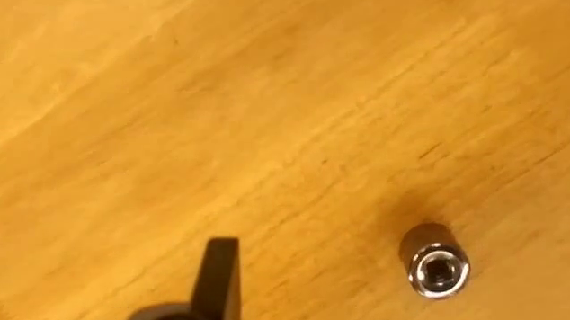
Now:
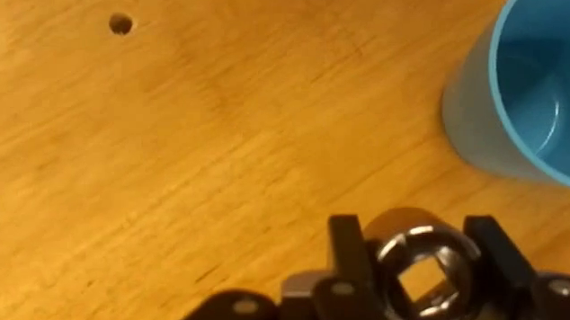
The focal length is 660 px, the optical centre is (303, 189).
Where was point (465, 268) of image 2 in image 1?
moved
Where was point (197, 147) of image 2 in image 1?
[421, 32]
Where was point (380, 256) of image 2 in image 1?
moved
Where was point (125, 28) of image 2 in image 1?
out of view
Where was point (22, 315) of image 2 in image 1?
[268, 190]
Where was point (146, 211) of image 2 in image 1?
[374, 96]
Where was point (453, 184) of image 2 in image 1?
out of view
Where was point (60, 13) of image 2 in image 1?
out of view
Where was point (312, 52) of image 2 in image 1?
out of view
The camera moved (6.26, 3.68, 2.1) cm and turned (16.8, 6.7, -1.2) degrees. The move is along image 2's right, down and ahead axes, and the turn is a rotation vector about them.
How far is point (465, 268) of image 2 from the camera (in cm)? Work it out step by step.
In image 1: it moved, so can't triangulate
Depth ≈ 15.9 cm
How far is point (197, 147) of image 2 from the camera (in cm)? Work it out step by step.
In image 1: (421, 32)
Lens distortion: small
Corrected for the turn = (421, 32) rotated by (-16.8, -6.7, 1.2) degrees = (341, 231)
Shift in x = 341 − 197 = 144 px
Pixels from centre = 341 − 303 = 38 px
Depth = (focal length × move right − pixels from centre × move ahead) ÷ shift = (660 × 6.26 − 38 × 2.1) ÷ 144 = (4131.6 − 79.8) ÷ 144 = 4051.8 ÷ 144 = 28.1 cm
